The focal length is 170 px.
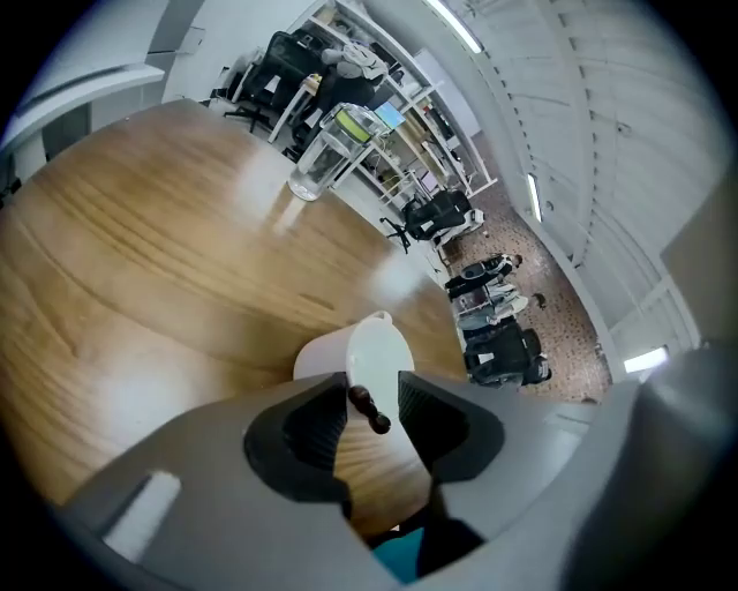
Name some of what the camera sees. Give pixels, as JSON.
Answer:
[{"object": "spoon", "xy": [370, 408]}, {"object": "cup", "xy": [370, 346]}]

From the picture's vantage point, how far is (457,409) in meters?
0.052
